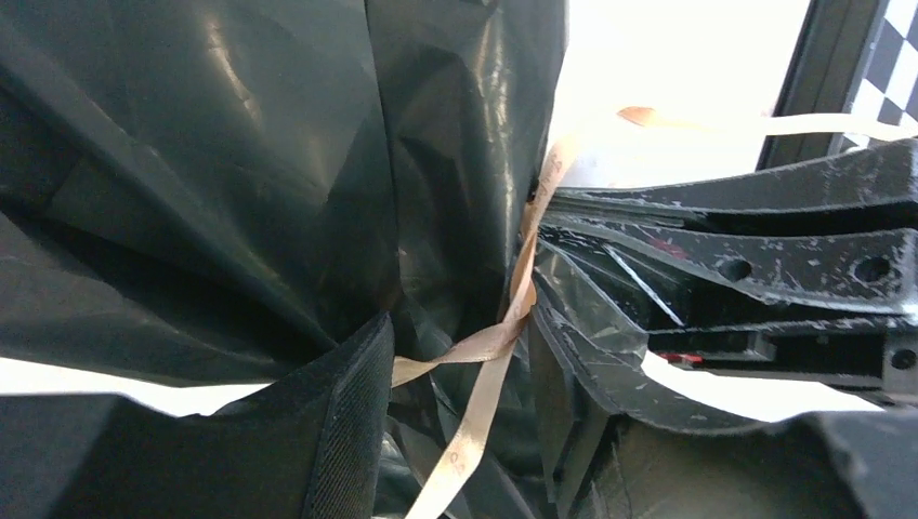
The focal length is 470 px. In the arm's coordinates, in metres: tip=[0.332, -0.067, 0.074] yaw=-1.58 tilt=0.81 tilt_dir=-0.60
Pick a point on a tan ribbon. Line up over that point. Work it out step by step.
Tan ribbon: pixel (486, 348)
Where the gripper would land: (466, 320)
Error right in the picture: about -0.003 m
Error up in the picture: about -0.003 m
Picture right, in the arm's axes = (cos(yaw), sin(yaw)) = (cos(-1.58), sin(-1.58)) = (-0.009, -1.000)
Picture up, in the arm's axes = (-sin(yaw), cos(yaw)) = (1.000, -0.009)
Move = error right * picture right + error up * picture up = -0.003 * (-0.009, -1.000) + (-0.003) * (1.000, -0.009) = (-0.003, 0.003) m
Target = tip + move = (0.332, -0.067) + (-0.003, 0.003) = (0.329, -0.064) m
Length of the move = sqrt((-0.003)^2 + 0.003^2) = 0.004 m
Already lined up (within 0.02 m)? 0.004 < 0.02, so yes
